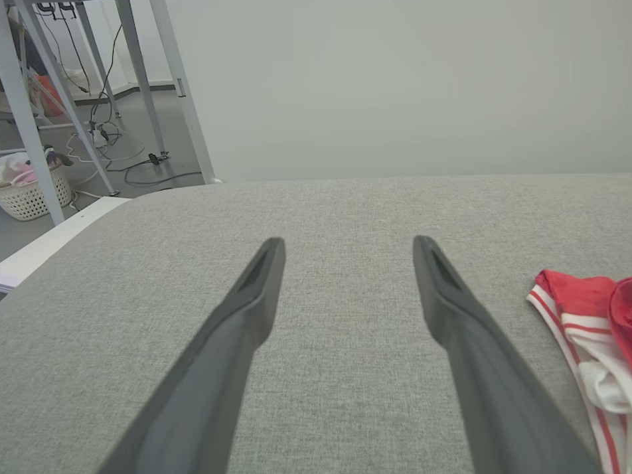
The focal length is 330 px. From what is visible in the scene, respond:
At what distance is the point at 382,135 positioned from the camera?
2.010 feet

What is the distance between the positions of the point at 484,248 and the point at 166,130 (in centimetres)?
206.9

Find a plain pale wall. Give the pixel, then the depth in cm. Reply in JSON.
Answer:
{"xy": [442, 83], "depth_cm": 53.5}

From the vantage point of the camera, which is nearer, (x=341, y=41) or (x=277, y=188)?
(x=277, y=188)

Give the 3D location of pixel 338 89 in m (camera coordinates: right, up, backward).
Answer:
(0.042, 0.268, -0.574)

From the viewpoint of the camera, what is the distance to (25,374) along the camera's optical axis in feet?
0.769

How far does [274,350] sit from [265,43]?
527 millimetres

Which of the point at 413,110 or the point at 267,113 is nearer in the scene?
the point at 413,110

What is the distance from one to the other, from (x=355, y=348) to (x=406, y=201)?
19.6 centimetres

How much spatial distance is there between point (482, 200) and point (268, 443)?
307 mm

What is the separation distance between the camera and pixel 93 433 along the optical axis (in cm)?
19.6

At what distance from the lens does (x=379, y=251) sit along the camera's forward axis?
0.287 meters

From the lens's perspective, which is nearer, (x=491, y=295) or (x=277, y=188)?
(x=491, y=295)

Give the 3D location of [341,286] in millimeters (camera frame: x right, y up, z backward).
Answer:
(21, -39, -260)

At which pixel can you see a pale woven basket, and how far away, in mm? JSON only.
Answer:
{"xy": [28, 192], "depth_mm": 1140}

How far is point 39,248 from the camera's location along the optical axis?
0.724m

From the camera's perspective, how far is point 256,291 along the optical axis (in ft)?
0.265

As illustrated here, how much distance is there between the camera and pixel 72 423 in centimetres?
20.2

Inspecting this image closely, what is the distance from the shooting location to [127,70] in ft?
8.557
